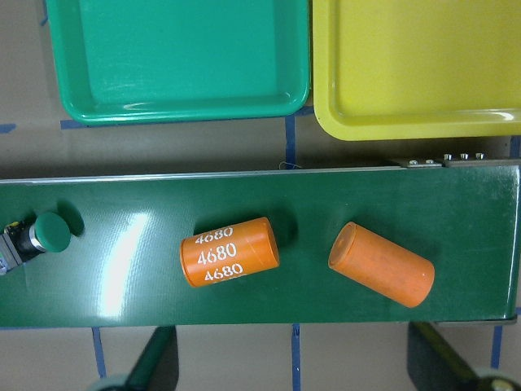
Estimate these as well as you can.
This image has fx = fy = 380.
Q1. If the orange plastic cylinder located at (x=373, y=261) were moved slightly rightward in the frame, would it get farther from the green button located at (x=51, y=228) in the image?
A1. yes

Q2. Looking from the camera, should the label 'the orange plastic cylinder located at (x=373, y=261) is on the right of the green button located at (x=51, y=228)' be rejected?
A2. no

